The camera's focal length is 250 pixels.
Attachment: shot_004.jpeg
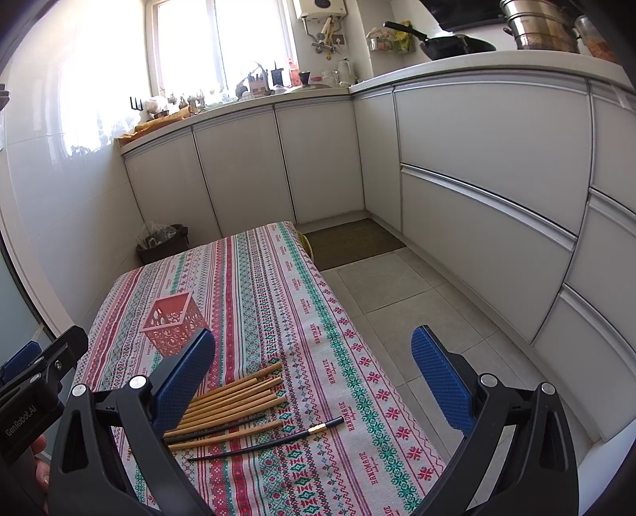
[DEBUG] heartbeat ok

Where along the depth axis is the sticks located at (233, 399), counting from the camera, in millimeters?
Around 274mm.
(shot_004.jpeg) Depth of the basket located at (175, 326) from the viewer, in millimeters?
Around 275mm.
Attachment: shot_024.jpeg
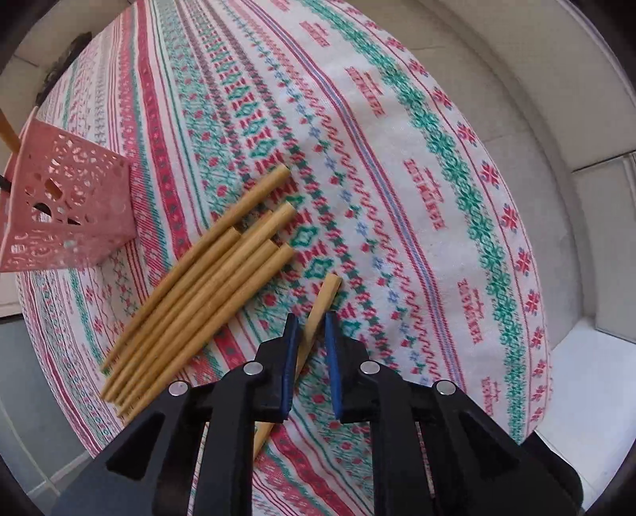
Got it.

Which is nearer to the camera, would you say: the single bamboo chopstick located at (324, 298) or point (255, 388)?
Point (255, 388).
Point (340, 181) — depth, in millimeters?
Around 110mm.
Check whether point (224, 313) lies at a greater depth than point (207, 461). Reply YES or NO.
YES.
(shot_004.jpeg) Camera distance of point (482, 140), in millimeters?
Around 459mm.
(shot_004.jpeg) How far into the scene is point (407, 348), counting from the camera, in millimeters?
Around 668mm.
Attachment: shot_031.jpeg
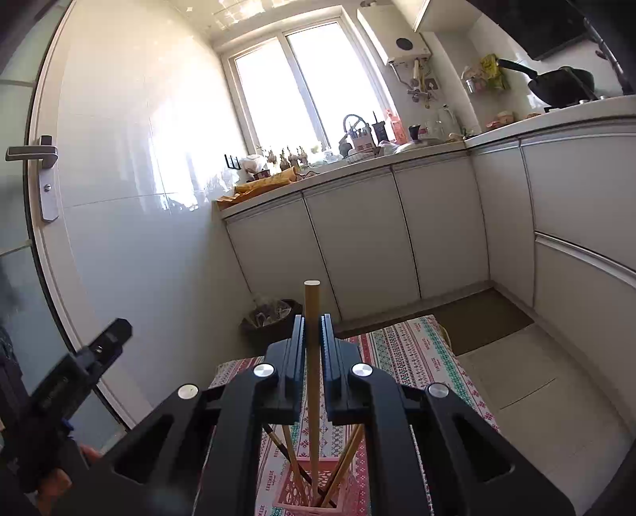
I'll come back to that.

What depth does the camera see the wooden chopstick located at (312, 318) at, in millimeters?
Around 115mm.
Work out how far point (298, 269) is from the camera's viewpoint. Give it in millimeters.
Around 1133mm.
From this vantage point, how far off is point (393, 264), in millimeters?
Around 1074mm.
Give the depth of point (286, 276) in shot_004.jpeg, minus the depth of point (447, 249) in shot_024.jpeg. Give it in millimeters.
406mm.
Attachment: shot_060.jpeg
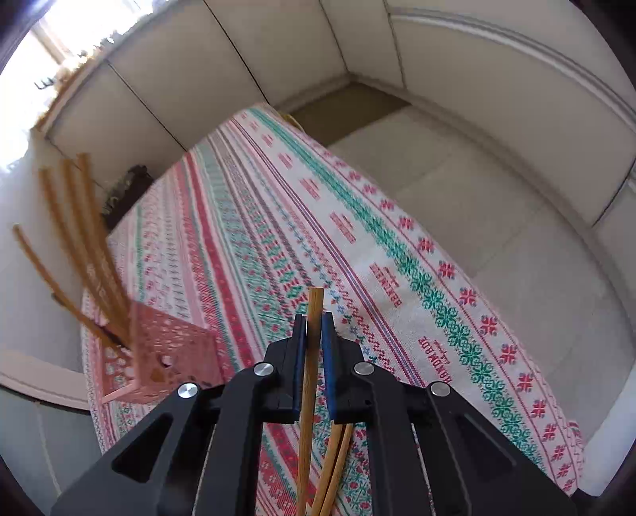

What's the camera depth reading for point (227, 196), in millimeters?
Around 329mm.
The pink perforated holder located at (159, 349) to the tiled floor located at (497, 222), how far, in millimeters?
Around 689mm.
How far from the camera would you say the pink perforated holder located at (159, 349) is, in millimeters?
Around 150mm.
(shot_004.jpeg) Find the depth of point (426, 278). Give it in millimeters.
Around 911mm.
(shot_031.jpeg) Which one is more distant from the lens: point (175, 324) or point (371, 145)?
Point (371, 145).
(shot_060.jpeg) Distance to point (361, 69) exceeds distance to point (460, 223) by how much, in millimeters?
Around 272mm.
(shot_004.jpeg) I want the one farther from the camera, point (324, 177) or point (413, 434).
Point (324, 177).
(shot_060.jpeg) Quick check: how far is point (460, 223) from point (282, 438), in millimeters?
Around 581mm.
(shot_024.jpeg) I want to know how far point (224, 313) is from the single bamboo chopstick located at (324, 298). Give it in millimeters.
Around 50mm.
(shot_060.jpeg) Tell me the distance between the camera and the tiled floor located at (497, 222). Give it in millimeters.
Around 484mm.
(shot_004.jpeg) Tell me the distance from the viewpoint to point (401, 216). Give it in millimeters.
Around 1020mm.
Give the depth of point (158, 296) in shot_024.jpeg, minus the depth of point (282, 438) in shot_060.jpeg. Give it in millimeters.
-48mm.
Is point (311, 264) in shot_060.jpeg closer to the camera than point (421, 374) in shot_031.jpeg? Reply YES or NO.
YES.
